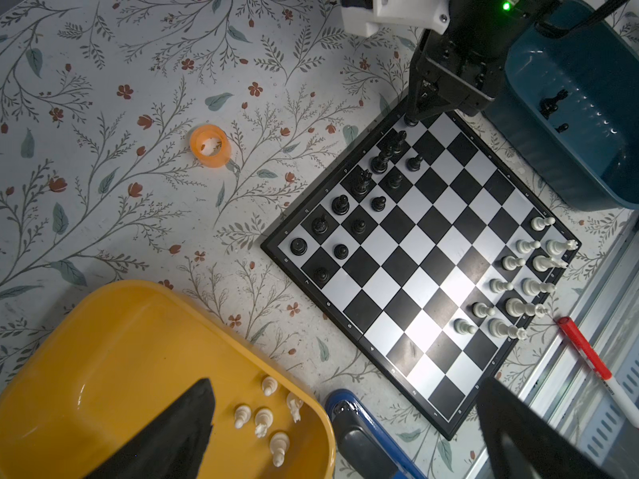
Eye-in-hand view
Q: Were the yellow tray located at (135, 345) exchanged with an item placed at the very middle of the picture, in which direction, right or left, would the item be carried?
A: left
Q: Between the white chessman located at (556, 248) and the image centre, which has the smaller pixel x-coordinate, the object or the centre?
A: the centre
Q: Suppose a robot drags the board located at (418, 268) a little to the right. Relative to the image, is that away from the centre or toward the centre?
A: away from the centre
